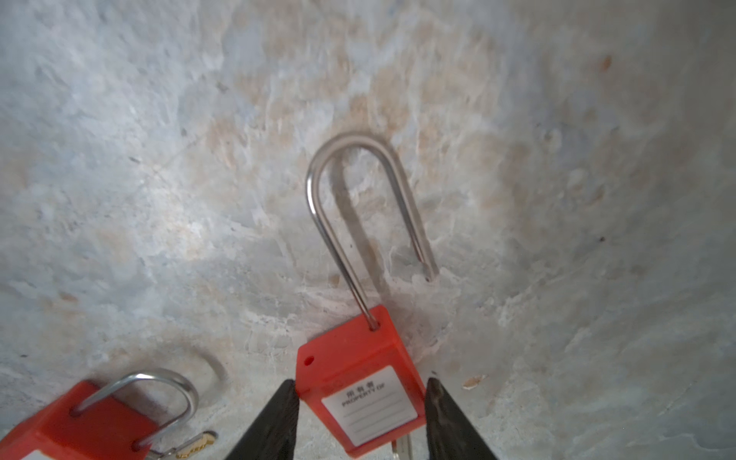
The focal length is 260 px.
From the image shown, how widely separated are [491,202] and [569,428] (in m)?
0.150

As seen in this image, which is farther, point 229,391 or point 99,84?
point 229,391

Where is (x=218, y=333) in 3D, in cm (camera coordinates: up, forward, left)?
(-3.1, 10.2, 5.4)

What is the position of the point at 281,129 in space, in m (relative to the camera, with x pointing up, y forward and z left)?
(0.032, 0.074, 0.021)

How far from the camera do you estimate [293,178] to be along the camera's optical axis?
81mm

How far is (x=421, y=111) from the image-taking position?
0.075 metres

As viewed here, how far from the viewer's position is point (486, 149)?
82 mm

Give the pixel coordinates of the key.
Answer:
(401,449)

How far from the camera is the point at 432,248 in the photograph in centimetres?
9.5

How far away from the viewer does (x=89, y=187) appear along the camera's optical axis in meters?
0.077

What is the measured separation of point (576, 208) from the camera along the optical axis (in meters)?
0.093

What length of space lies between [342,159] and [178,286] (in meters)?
0.072

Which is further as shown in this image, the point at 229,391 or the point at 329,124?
the point at 229,391

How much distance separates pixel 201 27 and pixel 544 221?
0.119 m

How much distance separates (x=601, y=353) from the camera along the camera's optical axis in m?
0.126

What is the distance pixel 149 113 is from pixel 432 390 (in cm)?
11.3

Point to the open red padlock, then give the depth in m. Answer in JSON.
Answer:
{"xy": [350, 358], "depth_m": 0.090}

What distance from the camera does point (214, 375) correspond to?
0.111 metres

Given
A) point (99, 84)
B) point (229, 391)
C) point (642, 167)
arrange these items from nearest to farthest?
point (99, 84) → point (642, 167) → point (229, 391)
